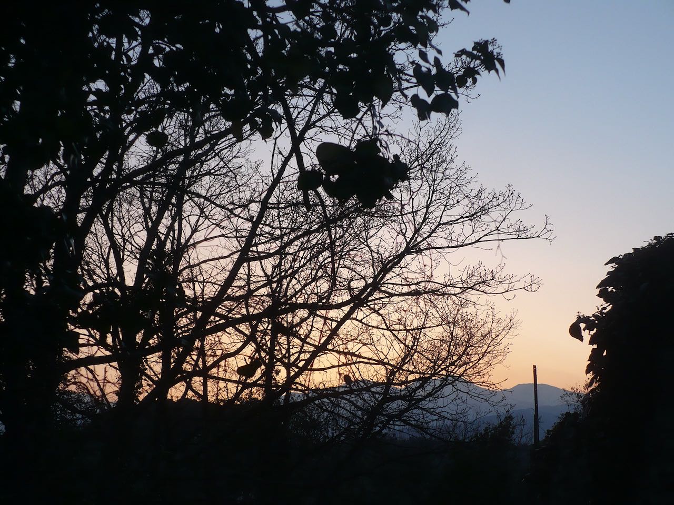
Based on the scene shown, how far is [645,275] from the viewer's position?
24.5ft

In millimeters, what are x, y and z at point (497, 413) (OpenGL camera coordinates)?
(2506, -2514, -8758)

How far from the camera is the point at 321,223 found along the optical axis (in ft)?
20.1

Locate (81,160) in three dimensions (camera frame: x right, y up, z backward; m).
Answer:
(-2.01, 0.72, -4.41)

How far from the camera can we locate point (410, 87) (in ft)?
11.3

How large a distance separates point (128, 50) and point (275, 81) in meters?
1.57

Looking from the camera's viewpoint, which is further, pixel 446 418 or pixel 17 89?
pixel 446 418

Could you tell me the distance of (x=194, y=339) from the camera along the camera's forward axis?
5398 mm

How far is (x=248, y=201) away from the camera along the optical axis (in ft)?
24.8

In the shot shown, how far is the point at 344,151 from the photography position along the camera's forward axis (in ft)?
9.86

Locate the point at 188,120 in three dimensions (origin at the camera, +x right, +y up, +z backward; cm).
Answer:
(-170, 151, -643)

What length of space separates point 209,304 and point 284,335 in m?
0.85

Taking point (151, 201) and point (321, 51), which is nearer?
point (321, 51)

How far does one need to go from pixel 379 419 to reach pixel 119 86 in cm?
447

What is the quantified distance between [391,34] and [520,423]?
419 inches

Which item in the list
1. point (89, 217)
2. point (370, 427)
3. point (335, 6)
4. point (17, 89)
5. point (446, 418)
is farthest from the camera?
point (446, 418)

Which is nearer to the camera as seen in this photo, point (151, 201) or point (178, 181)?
point (178, 181)

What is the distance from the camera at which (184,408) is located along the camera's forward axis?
5824 mm

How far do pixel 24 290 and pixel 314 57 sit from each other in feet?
7.73

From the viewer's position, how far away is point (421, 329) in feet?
25.1

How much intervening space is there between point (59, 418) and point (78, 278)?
2.19 m

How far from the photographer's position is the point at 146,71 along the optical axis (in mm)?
4141

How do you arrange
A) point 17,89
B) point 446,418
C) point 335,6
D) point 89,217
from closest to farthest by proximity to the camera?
point 17,89 → point 335,6 → point 89,217 → point 446,418
